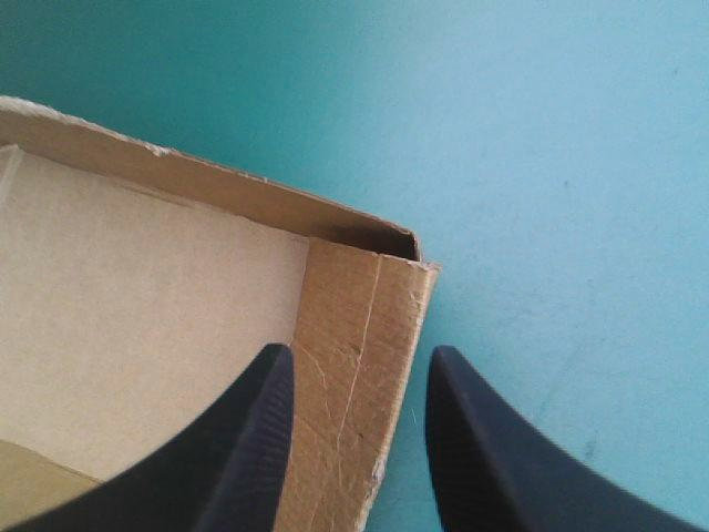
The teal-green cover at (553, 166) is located 23.9 cm from the end effector's fingertips.
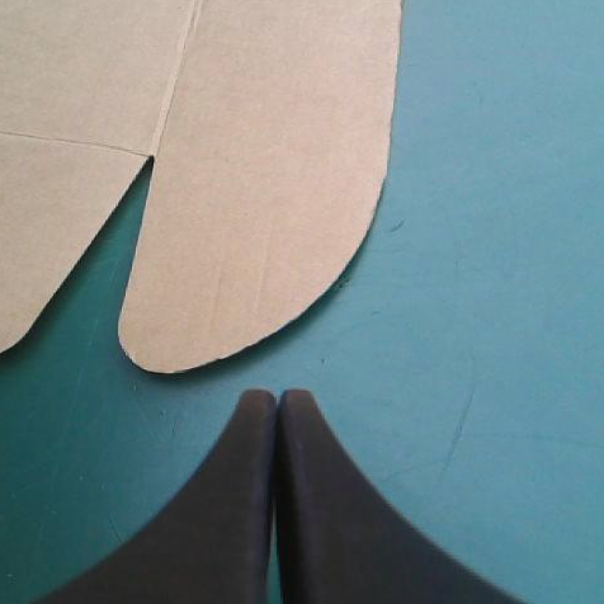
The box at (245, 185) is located 15.5 cm from the end effector's fingertips.
